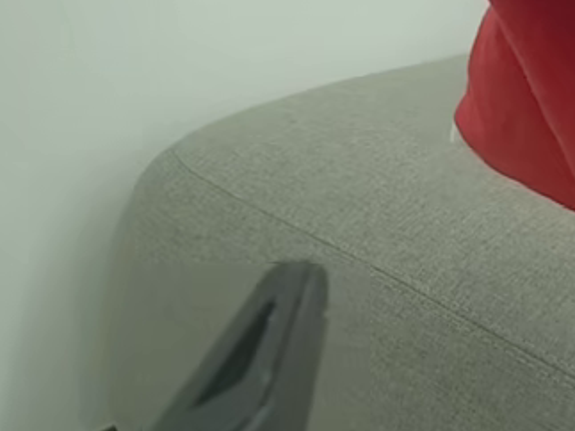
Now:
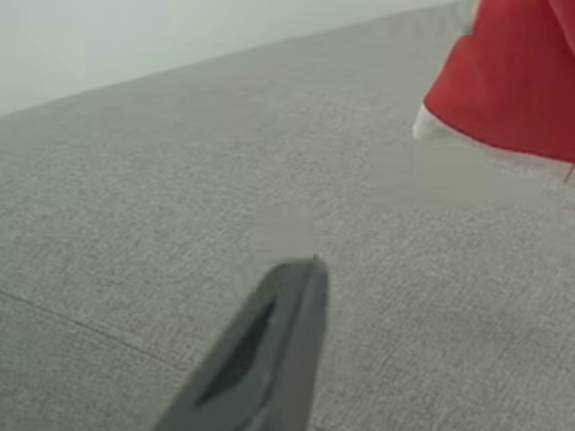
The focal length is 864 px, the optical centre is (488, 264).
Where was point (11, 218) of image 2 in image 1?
[318, 180]
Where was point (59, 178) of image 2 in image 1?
[355, 150]
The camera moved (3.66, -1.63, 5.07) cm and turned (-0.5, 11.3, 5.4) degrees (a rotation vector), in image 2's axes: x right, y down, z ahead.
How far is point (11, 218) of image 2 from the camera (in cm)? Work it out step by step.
Same point in image 1: (318, 180)
Lens distortion: too large to triangulate
Depth ~ 42.5 cm
